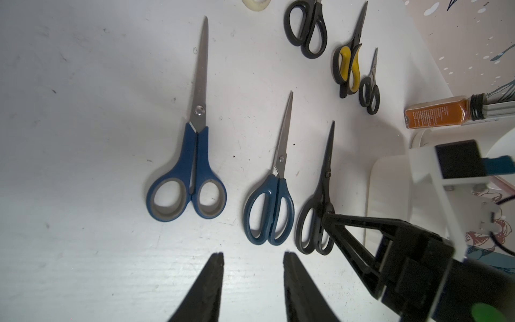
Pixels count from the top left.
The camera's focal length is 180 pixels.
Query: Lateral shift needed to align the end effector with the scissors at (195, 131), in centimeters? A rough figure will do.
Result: 5 centimeters left
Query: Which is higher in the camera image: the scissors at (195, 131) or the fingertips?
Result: the scissors at (195, 131)
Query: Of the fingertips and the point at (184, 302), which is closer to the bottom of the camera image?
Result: the point at (184, 302)
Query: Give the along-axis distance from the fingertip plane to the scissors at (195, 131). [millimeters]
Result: 92 millimeters
